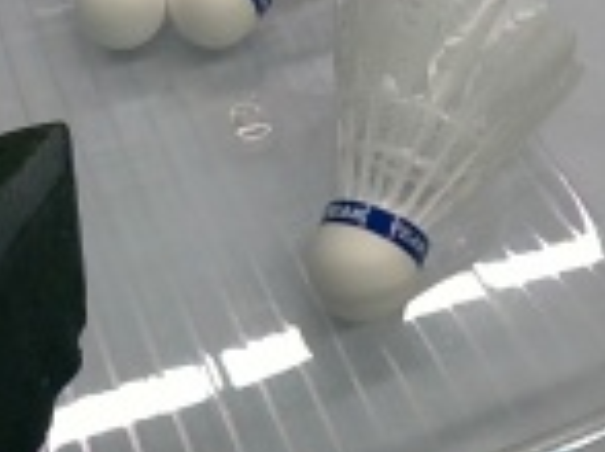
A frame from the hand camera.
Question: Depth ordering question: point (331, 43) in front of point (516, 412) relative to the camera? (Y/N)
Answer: N

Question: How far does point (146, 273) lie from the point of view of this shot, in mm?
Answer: 219 millimeters

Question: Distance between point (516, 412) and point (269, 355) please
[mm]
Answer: 58 millimeters

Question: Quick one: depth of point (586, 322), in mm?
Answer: 221 millimeters

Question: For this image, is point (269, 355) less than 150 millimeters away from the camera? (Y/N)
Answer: N

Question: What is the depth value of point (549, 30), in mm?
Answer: 203 millimeters

